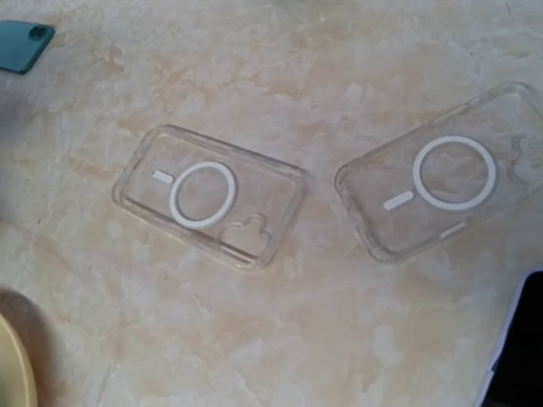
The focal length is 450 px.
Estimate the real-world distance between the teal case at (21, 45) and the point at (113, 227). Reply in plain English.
Straight-line distance, the teal case at (21, 45) to the point at (113, 227): 32.5 centimetres.
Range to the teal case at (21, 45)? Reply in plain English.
The teal case at (21, 45) appears at a camera distance of 50.5 centimetres.
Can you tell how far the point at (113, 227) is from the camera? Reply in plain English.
From where the picture was taken, the point at (113, 227) is about 35.4 centimetres away.
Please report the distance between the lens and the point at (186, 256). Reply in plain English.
The depth of the point at (186, 256) is 32.3 centimetres.
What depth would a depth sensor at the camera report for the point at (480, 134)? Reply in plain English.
The depth of the point at (480, 134) is 28.9 centimetres.
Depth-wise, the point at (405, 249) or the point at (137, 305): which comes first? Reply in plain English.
Out of the point at (405, 249) and the point at (137, 305), closest to the camera is the point at (405, 249).
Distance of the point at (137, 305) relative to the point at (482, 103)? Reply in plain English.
Between the point at (482, 103) and the point at (137, 305), the distance is 29.0 centimetres.
